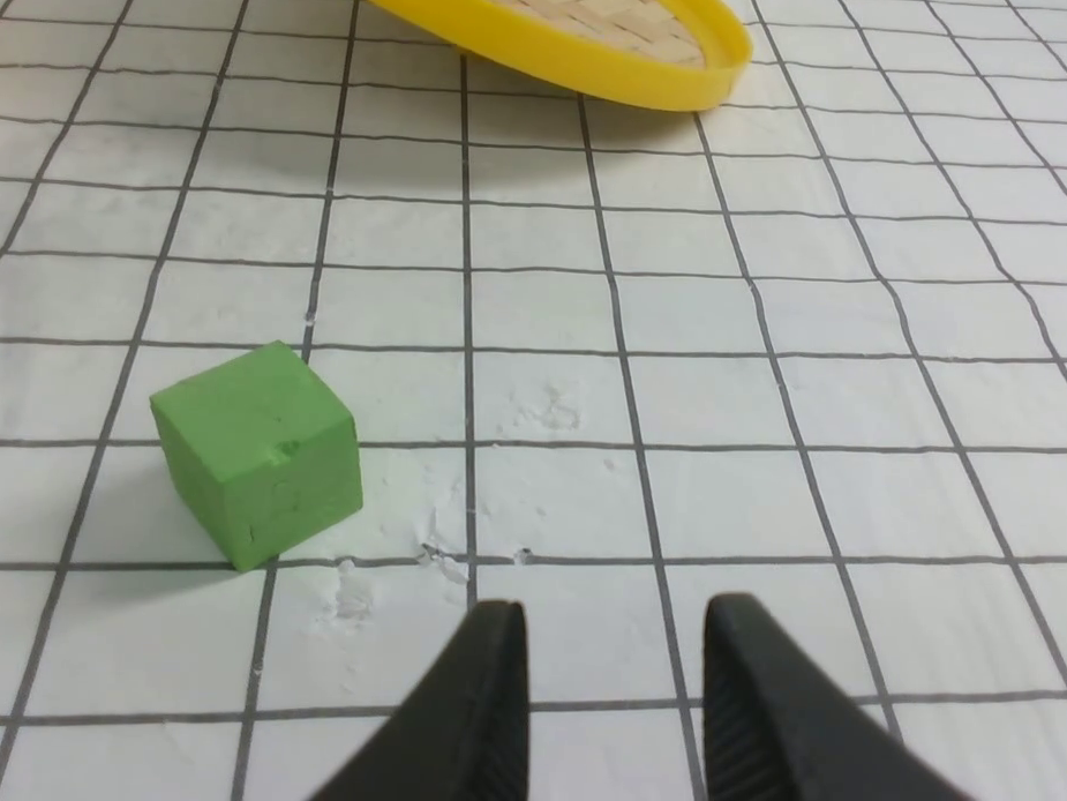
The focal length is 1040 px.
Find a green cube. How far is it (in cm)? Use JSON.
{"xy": [258, 441], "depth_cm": 23.5}
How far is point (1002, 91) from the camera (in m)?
0.468
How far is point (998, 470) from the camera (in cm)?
29.7
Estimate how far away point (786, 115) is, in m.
0.435
